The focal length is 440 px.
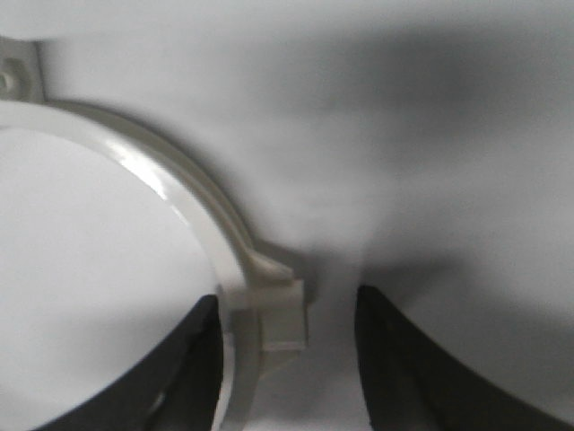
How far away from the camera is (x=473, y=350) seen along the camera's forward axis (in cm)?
12.4

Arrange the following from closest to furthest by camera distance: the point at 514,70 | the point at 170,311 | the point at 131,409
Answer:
the point at 131,409, the point at 514,70, the point at 170,311

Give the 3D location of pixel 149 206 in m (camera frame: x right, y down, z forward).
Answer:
(-0.038, 0.001, 0.123)

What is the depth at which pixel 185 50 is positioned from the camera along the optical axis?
0.372 feet

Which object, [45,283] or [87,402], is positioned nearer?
[87,402]

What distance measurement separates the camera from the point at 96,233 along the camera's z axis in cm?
12.6

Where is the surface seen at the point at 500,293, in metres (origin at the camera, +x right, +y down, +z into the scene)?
(0.058, 0.024, 0.120)

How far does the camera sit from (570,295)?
11.9 centimetres

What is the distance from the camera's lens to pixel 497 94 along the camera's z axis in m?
0.11

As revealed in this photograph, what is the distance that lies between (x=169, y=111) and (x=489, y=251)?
9.2 centimetres

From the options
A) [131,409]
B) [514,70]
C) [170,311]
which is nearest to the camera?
[131,409]

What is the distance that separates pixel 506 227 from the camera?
11.6 centimetres

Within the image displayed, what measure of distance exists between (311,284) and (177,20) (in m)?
0.08

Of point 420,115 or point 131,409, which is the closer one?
point 131,409

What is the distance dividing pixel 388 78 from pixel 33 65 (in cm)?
9.1

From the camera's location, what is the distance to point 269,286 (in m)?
0.11

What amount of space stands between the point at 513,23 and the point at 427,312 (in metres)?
0.08

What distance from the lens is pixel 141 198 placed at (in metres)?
0.12

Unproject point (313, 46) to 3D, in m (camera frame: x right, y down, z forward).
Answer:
(0.007, -0.040, 0.111)

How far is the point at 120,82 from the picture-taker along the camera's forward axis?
0.12 m

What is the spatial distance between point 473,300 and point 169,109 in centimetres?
9.6

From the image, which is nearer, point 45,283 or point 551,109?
point 551,109
